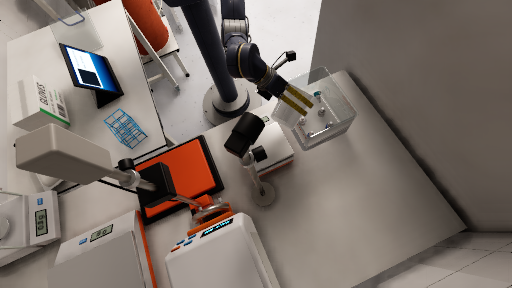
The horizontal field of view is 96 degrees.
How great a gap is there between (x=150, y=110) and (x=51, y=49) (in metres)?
0.793

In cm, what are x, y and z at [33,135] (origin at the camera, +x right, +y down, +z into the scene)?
(-27.0, -1.0, 27.9)

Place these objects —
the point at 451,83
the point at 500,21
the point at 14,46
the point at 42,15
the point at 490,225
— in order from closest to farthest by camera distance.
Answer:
the point at 500,21
the point at 451,83
the point at 490,225
the point at 14,46
the point at 42,15

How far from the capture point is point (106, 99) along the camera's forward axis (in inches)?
43.92

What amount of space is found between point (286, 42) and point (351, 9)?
153.8cm

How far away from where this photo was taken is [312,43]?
2.270 meters

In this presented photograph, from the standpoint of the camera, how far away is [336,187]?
0.854 m

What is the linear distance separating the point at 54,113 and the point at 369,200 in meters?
1.364

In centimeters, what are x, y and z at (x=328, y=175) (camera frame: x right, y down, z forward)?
(27.6, 12.0, 87.3)

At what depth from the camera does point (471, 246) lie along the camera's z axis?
69.3 cm

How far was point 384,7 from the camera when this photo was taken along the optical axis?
72.0cm

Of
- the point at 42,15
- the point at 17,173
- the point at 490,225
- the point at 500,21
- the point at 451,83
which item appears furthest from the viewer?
the point at 42,15

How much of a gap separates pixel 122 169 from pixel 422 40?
0.830 metres

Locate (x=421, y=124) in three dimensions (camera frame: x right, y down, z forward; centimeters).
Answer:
(56.5, -6.7, 78.4)

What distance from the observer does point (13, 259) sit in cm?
85.4

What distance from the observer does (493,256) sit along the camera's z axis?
0.579 meters

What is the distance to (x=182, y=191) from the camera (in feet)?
2.872

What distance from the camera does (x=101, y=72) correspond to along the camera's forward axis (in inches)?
43.63

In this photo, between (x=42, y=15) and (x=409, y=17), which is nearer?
(x=409, y=17)

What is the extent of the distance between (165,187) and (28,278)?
0.806 m

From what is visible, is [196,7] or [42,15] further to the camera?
[42,15]

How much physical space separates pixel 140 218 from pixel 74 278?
0.819 feet
